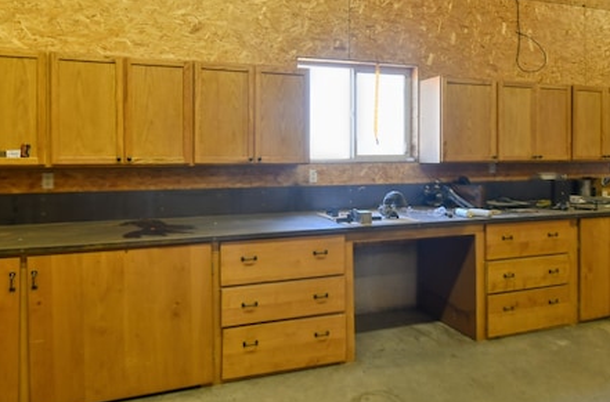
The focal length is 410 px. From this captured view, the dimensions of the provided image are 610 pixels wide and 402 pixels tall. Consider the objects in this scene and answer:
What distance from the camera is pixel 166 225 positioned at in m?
2.53

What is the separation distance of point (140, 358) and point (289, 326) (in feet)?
2.76

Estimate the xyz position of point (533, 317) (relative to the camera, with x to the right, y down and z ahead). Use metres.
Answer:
(1.65, 0.84, 3.14)

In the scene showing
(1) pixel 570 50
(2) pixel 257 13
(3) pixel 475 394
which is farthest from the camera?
(1) pixel 570 50

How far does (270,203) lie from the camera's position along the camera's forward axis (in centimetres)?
304

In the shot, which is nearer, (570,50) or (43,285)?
(43,285)

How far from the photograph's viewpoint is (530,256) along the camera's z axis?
309 cm

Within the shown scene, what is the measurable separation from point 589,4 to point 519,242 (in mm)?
2779

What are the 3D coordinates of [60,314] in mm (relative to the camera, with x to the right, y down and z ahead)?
(-1246, 572, 2051)

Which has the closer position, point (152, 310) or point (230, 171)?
point (152, 310)

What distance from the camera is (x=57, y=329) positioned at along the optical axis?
2.05 metres

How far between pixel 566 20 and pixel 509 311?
2.91 meters

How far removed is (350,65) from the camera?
3.33m

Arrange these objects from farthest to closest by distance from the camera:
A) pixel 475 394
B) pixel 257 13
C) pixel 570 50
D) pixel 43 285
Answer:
pixel 570 50 > pixel 257 13 > pixel 475 394 > pixel 43 285

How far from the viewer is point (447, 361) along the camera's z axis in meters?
2.73

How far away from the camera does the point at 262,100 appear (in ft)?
8.83

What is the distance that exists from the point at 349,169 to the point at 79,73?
204cm

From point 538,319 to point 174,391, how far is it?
259cm

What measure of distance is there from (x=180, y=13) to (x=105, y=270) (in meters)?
1.82

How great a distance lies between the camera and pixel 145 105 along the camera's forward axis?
8.00 ft

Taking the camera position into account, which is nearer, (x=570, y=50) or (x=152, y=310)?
(x=152, y=310)

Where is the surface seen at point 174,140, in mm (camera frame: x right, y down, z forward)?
(-823, -386, 2521)

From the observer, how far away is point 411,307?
360 centimetres
